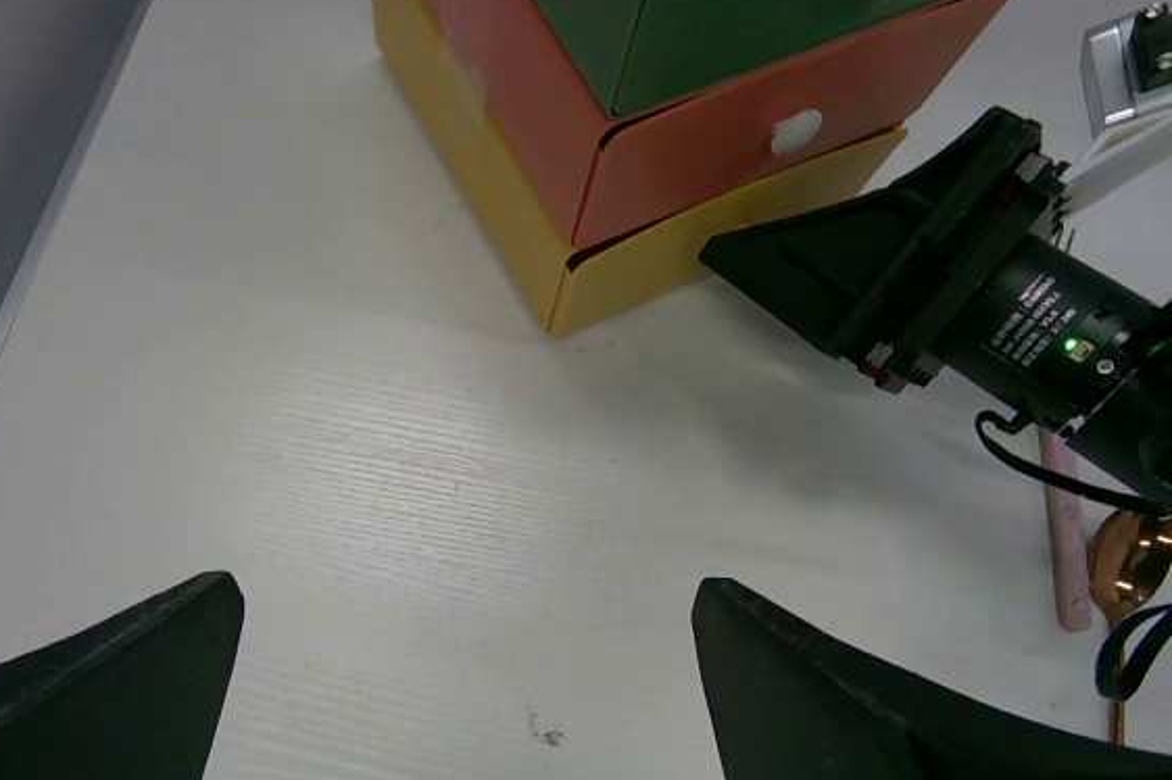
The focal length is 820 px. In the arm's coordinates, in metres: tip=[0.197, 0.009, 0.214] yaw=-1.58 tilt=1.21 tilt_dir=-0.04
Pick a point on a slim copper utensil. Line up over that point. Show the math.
Slim copper utensil: at (1133, 547)
Spot straight below the gripper: (438, 694)
Offset right in the image ≈ 0.316 m
Offset up in the image ≈ 0.069 m
Image right, in the arm's axes = (cos(yaw), sin(yaw)) = (cos(-1.58), sin(-1.58)) = (-0.009, -1.000)
Image up, in the arm's axes = (-sin(yaw), cos(yaw)) = (1.000, -0.009)
Move = offset right * image right + offset up * image up = 0.316 * (-0.009, -1.000) + 0.069 * (1.000, -0.009) = (0.066, -0.317) m
Goal = tip + move = (0.197, 0.009) + (0.066, -0.317) = (0.263, -0.308) m
Distance to move = sqrt(0.066^2 + (-0.317)^2) = 0.324 m
Lined up before the move (within 0.02 m)? 0.324 >= 0.02, so no
